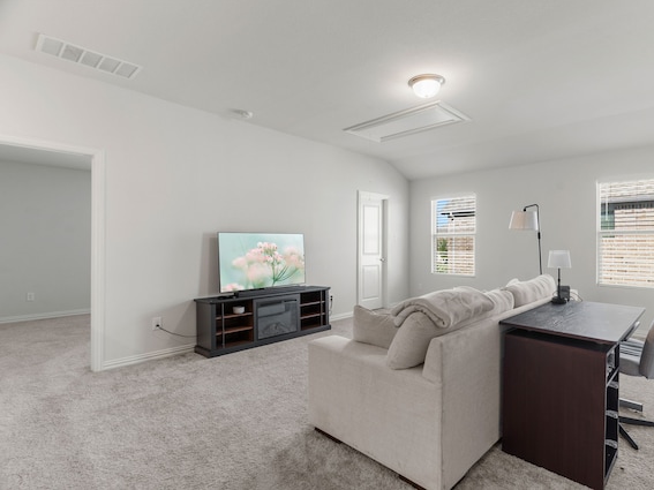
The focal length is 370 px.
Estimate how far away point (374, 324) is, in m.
2.219
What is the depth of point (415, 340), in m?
1.839
